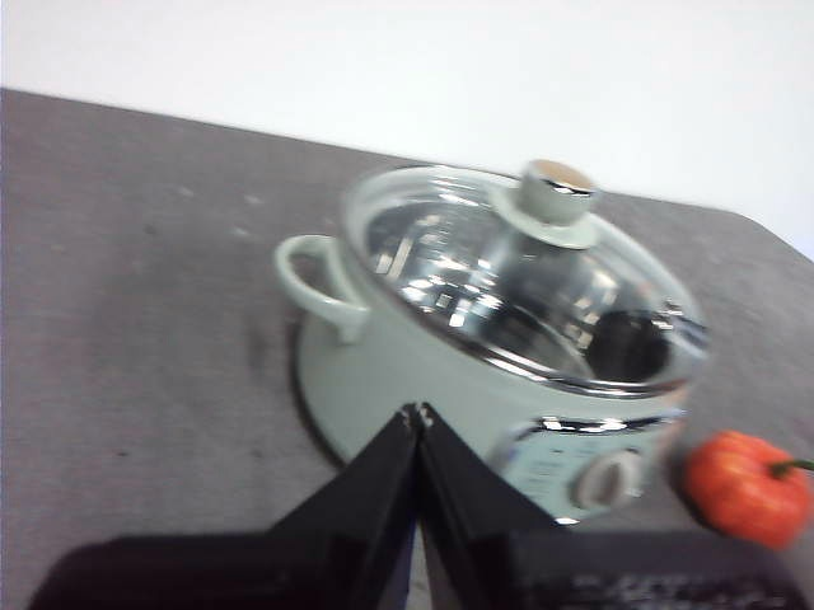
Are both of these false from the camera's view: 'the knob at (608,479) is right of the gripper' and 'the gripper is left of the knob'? No
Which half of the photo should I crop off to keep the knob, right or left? Left
